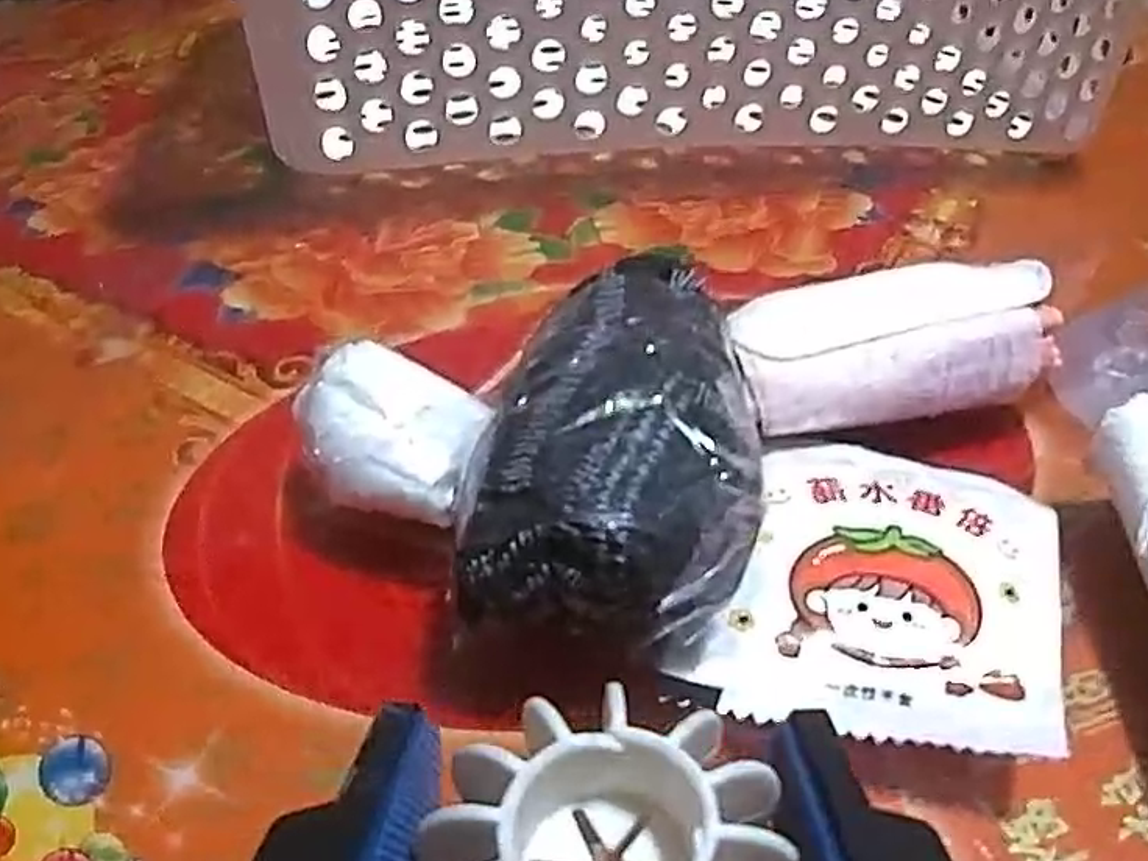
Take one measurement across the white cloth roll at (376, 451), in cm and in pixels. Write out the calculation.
Real size ≈ 2.8 cm
Edges: (355, 510), (411, 361)
Size in the image = √((411 − 355)² + (510 − 361)²) = 159 px
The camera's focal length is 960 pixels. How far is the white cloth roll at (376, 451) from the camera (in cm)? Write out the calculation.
Distance from the camera = focal length × real size ÷ size in the image = 960 × 2.8 ÷ 159 = 16.9 cm
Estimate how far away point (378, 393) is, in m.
0.160
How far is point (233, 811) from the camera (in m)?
0.133
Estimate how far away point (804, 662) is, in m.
0.145
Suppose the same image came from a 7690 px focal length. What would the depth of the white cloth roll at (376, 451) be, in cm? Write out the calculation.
Distance from the camera = focal length × real size ÷ size in the image = 7690 × 2.8 ÷ 159 = 135.4 cm
